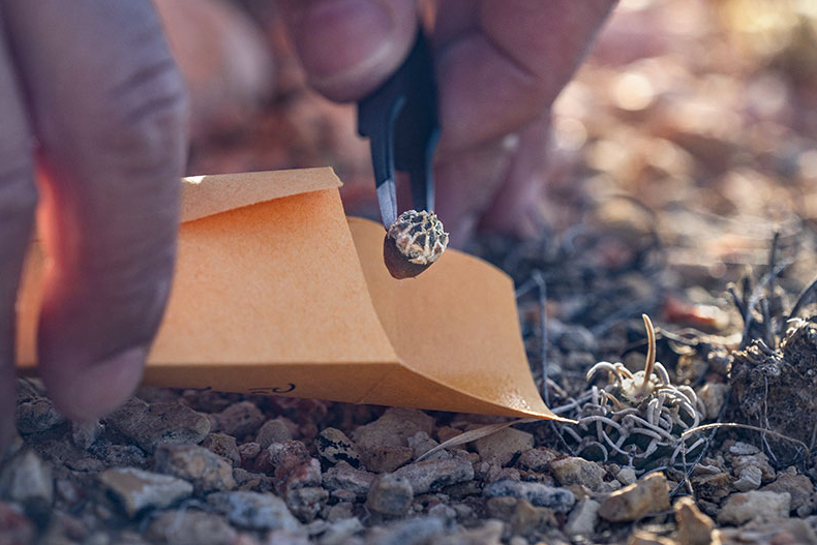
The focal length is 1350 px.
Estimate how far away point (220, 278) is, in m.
0.155
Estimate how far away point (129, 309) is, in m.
0.138
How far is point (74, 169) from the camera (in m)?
0.134
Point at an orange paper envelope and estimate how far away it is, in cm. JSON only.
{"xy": [320, 305], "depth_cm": 15.4}
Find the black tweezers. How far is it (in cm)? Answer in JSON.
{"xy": [404, 129], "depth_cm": 19.4}
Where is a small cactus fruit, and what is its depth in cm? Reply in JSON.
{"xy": [413, 243], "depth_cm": 15.8}
